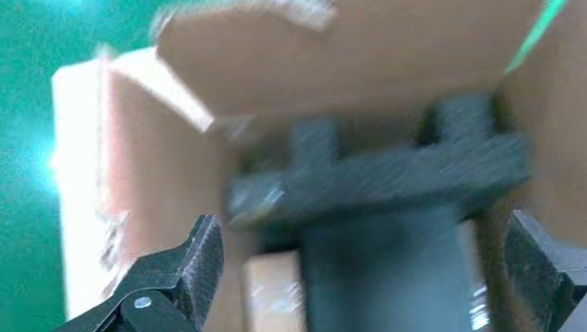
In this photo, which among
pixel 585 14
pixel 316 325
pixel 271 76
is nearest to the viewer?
pixel 585 14

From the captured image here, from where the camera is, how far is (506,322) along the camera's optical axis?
391 mm

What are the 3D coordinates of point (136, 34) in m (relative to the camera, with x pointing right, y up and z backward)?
(-0.167, 0.140, -0.510)

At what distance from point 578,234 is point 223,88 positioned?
261 mm

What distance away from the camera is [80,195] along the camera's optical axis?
1.570ft

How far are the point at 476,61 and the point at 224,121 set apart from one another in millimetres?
200

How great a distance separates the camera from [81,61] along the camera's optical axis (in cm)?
51.2

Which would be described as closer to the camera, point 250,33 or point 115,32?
point 250,33

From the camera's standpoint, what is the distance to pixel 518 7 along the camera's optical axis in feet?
0.894

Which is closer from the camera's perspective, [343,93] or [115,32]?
[343,93]

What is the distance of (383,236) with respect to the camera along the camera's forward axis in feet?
1.375

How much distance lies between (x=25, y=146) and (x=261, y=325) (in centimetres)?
31.5

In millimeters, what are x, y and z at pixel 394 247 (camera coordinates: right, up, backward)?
(96, -78, -416)

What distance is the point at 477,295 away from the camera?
399mm

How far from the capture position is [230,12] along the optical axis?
261 mm

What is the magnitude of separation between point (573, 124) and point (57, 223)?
474mm

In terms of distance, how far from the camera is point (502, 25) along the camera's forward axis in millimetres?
286

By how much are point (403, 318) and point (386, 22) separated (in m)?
0.266

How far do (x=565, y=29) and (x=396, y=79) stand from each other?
115 mm

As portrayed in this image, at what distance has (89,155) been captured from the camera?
0.486 meters

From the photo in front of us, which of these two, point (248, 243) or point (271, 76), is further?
point (248, 243)

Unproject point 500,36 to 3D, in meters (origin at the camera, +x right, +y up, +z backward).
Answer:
(0.139, 0.087, -0.297)

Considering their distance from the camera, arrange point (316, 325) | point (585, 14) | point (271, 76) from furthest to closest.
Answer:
point (316, 325)
point (271, 76)
point (585, 14)
